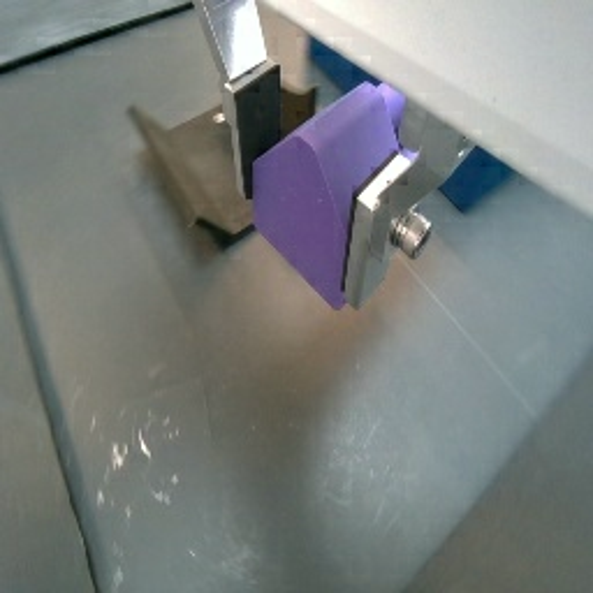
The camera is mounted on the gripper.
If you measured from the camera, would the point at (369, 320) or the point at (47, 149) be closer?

the point at (369, 320)

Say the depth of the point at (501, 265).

28.5cm

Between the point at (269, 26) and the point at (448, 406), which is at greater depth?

the point at (269, 26)

